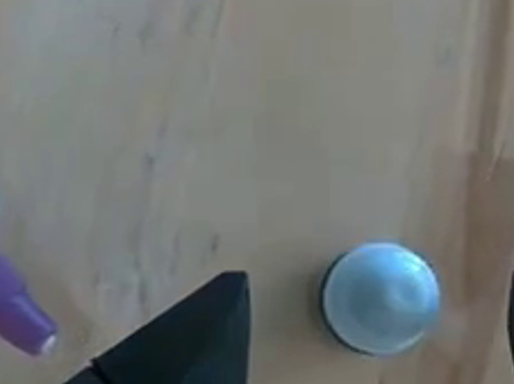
Input: Is the 5 cm finger gap wide enough to fit the small round silver cap at <380, 298>?
A. No
B. Yes
Output: B
Input: Which side of the image should the small round silver cap at <380, 298> move toward to become horizontally centred?
A. right
B. left
Output: B
